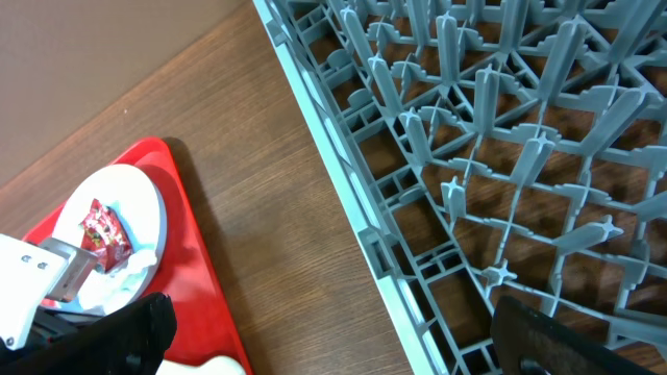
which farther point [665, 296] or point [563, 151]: Point [563, 151].
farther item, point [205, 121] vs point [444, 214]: Point [205, 121].
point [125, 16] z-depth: 40 centimeters.
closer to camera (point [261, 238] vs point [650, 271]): Point [650, 271].
